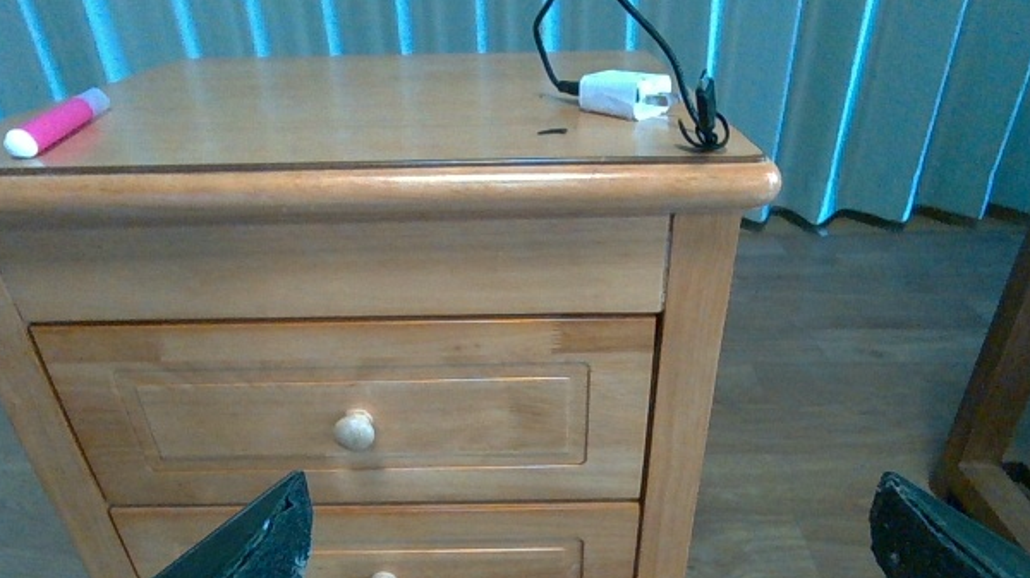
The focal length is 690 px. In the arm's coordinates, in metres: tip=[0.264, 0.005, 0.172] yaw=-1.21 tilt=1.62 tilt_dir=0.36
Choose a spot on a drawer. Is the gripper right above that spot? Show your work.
Drawer: pixel (352, 412)
Where the gripper would land: below the picture
Offset right in the picture: about -0.124 m
Offset up in the picture: about 0.286 m
Picture right, in the arm's axes = (cos(yaw), sin(yaw)) = (cos(-1.21), sin(-1.21)) = (0.353, -0.936)
Picture up, in the arm's axes = (-sin(yaw), cos(yaw)) = (0.936, 0.353)
Move = offset right * picture right + offset up * picture up = -0.124 * (0.353, -0.936) + 0.286 * (0.936, 0.353) = (0.224, 0.217) m
Target = tip + move = (0.264, 0.005) + (0.224, 0.217) = (0.488, 0.222) m
Length of the move = sqrt(0.224^2 + 0.217^2) = 0.312 m
Lined up (within 0.02 m)? 0.312 >= 0.02, so no
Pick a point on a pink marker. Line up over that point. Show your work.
Pink marker: pixel (55, 120)
Where the gripper would land: below the picture
Offset right in the picture: about -0.290 m
Offset up in the picture: about 0.337 m
Picture right, in the arm's axes = (cos(yaw), sin(yaw)) = (cos(-1.21), sin(-1.21)) = (0.353, -0.936)
Picture up, in the arm's axes = (-sin(yaw), cos(yaw)) = (0.936, 0.353)
Move = offset right * picture right + offset up * picture up = -0.290 * (0.353, -0.936) + 0.337 * (0.936, 0.353) = (0.213, 0.390) m
Target = tip + move = (0.264, 0.005) + (0.213, 0.390) = (0.477, 0.395) m
Length of the move = sqrt(0.213^2 + 0.390^2) = 0.444 m
Lined up before moving (within 0.02 m)? 0.444 >= 0.02, so no
